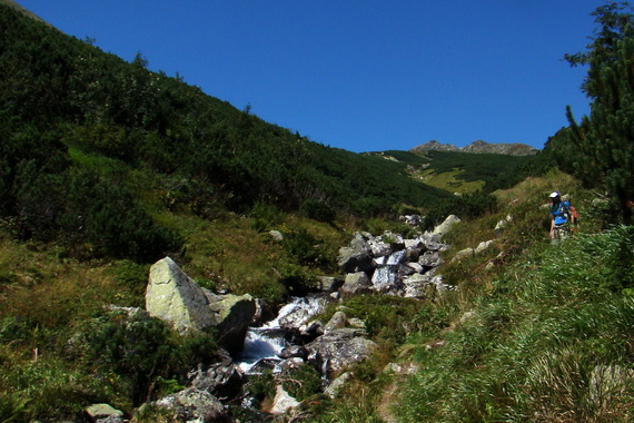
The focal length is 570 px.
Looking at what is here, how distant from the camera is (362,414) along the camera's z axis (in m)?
6.41

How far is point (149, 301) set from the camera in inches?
485

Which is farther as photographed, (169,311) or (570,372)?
(169,311)

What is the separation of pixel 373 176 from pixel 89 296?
110ft

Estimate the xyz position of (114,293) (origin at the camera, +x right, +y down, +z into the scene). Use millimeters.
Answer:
(-4215, 1741, 12448)

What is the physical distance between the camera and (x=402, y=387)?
6.85 metres

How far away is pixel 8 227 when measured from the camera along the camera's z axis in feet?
44.8

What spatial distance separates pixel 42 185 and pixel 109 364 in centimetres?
608

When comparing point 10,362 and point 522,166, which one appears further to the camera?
point 522,166

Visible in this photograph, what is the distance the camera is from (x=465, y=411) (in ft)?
15.2

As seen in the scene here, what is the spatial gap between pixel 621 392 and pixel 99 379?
8.33m

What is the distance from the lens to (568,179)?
16.1 metres

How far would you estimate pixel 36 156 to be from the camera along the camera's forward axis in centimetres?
1607

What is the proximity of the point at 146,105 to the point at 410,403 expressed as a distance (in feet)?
67.1

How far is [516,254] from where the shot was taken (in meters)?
10.2

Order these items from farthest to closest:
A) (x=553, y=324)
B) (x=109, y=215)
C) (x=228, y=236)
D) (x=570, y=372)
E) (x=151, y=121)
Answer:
1. (x=151, y=121)
2. (x=228, y=236)
3. (x=109, y=215)
4. (x=553, y=324)
5. (x=570, y=372)

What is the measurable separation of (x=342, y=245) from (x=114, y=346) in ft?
38.1

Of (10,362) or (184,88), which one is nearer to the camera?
(10,362)

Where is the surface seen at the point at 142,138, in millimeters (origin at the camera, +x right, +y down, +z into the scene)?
(-6223, -2606, 21709)

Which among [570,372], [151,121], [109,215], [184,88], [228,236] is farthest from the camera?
[184,88]

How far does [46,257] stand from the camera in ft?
43.6

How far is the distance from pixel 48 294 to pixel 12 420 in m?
3.76

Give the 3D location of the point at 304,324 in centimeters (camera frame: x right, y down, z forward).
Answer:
(-28, 271, 1357)
